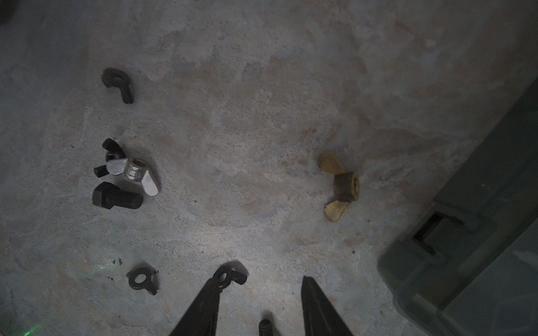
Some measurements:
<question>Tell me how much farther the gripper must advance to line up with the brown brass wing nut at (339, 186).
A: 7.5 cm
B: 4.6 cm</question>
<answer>A</answer>
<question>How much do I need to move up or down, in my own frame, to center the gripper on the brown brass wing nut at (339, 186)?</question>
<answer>Up: 1.2 cm</answer>
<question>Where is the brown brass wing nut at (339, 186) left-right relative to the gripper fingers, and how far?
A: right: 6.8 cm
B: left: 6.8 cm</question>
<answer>A</answer>
